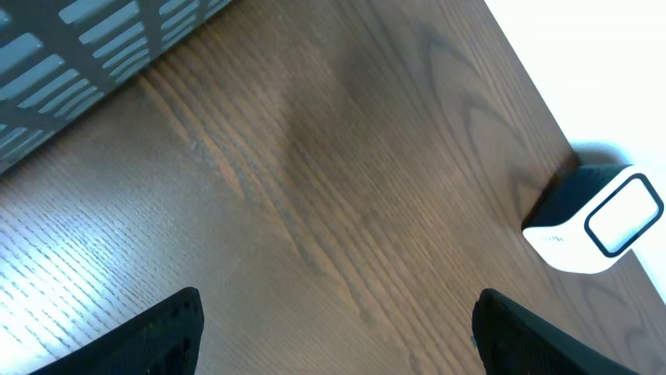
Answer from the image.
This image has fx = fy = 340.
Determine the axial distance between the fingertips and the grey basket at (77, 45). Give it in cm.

7.0

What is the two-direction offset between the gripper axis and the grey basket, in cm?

10.0 left, 6.5 up

